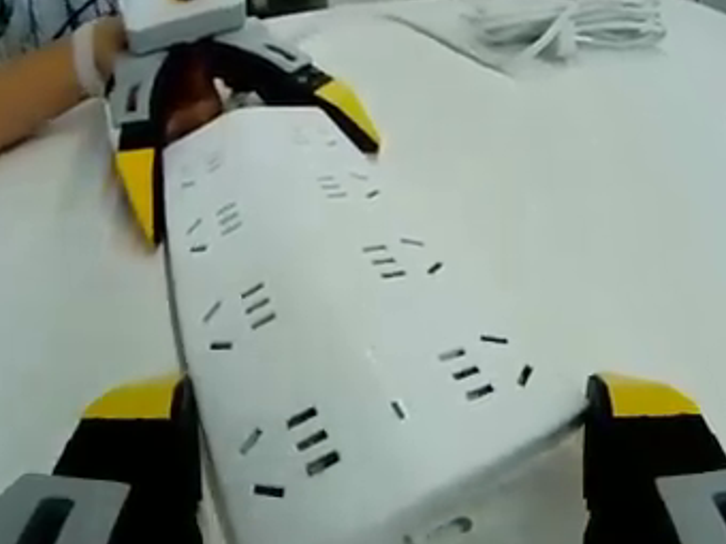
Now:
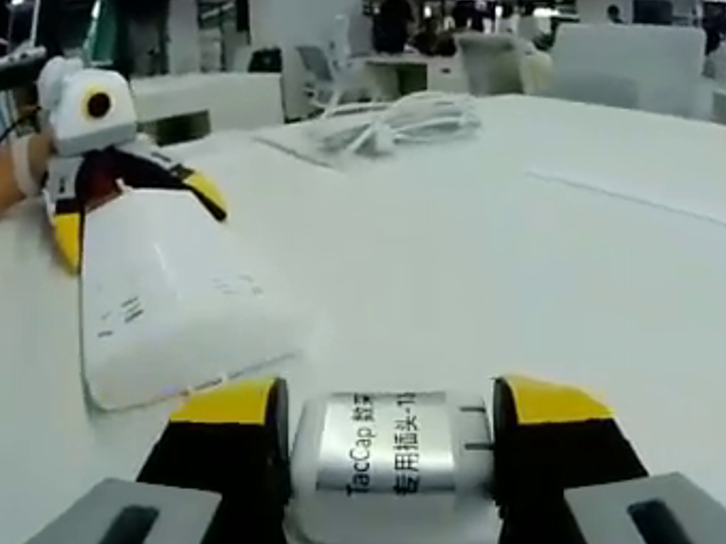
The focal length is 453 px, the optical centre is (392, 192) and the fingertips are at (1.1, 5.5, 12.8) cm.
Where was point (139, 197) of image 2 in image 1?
[250, 120]
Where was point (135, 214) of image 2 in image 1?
[245, 149]
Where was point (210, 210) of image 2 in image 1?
[353, 138]
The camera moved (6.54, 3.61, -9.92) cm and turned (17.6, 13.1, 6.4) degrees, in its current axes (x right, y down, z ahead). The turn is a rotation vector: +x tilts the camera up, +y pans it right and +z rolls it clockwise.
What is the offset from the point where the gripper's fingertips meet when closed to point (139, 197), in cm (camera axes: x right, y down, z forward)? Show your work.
In image 1: (250, 120)
Lens distortion: large, but it has little effect on this depth
Corrected for the turn = (250, 120) rotated by (-17.6, -13.1, -6.4) degrees = (124, 285)
Disparity in y = 285 − 197 = 88 px
Pixels from centre = 285 − 192 = 93 px
Depth = (focal length × move down − pixels from centre × move ahead) / disparity = (453 × 3.61 − 93 × (-9.92)) / 88 = (1635.33 − (-922.56)) / 88 = 2557.89 / 88 = 29.1 cm
Right of the camera ≈ -18.3 cm
Down from the camera ≈ 0.3 cm
From the fingertips = (right, down, depth) − fingertips = (-18.3, 0.3, 29.1) − (1.1, 5.5, 12.8) = (-19.4, -5.2, 16.3) cm
If I closed now, would that point be between the fingertips? no
